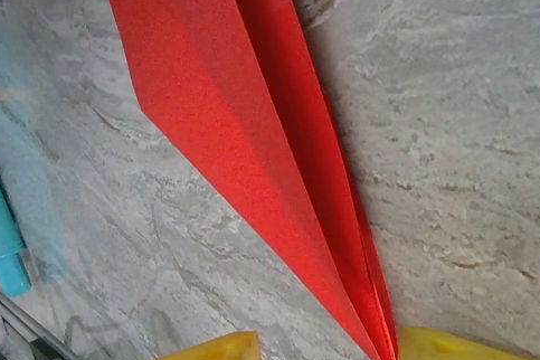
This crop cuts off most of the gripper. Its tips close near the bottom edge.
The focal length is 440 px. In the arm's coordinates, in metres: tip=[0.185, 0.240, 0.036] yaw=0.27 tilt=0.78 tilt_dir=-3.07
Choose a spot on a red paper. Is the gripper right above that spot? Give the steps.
Red paper: at (226, 81)
Where the gripper would land: (383, 312)
Error right in the image ≈ -0.055 m
Error up in the image ≈ 0.054 m
Image right, in the arm's axes = (cos(yaw), sin(yaw)) = (cos(0.27), sin(0.27)) = (0.964, 0.267)
Image up, in the arm's axes = (-sin(yaw), cos(yaw)) = (-0.267, 0.964)
Move = error right * image right + error up * image up = -0.055 * (0.964, 0.267) + 0.054 * (-0.267, 0.964) = (-0.067, 0.037) m
Goal = tip + move = (0.185, 0.240) + (-0.067, 0.037) = (0.118, 0.277) m
Distance to move = sqrt((-0.067)^2 + 0.037^2) = 0.077 m
Lined up (within 0.02 m)? 0.077 >= 0.02, so no
